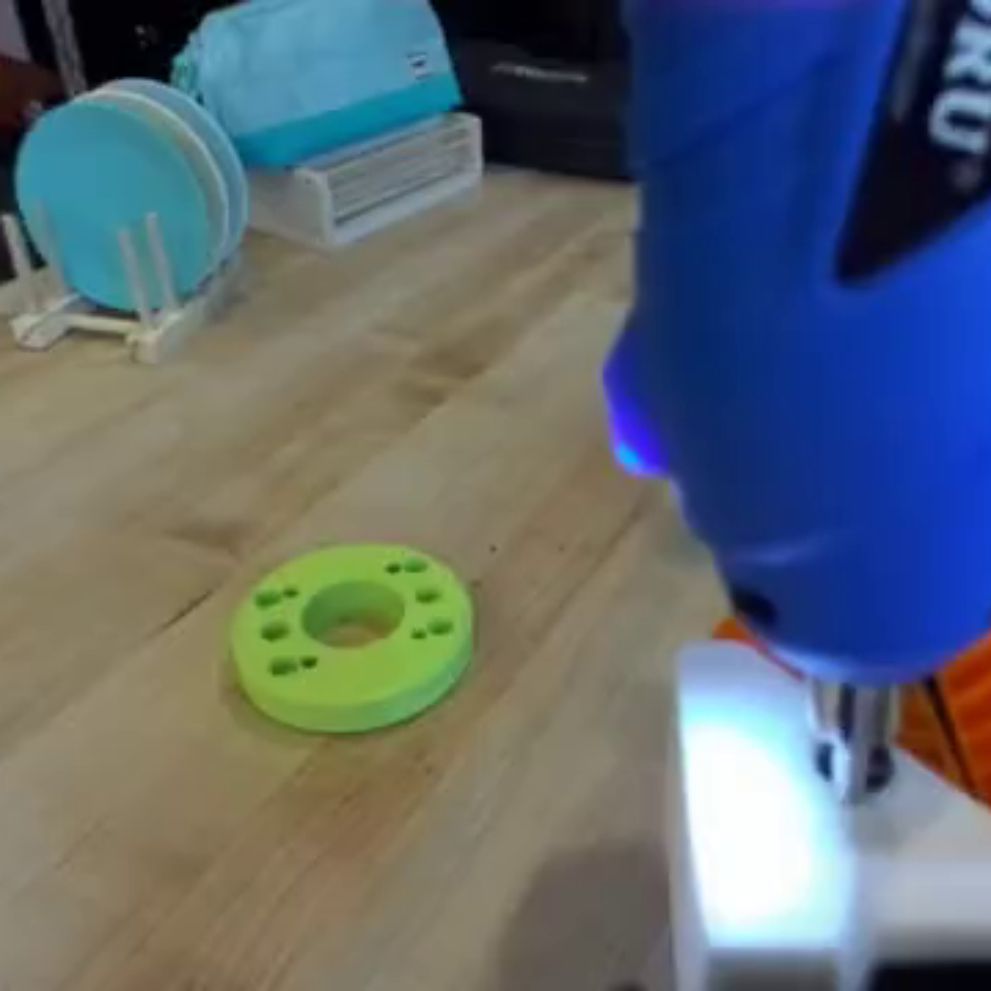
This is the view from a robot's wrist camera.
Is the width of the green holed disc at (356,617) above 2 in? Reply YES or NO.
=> YES
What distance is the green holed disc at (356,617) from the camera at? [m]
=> The green holed disc at (356,617) appears at a camera distance of 0.409 m.
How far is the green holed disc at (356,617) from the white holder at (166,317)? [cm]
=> The actual distance between the green holed disc at (356,617) and the white holder at (166,317) is close to 28.7 cm.
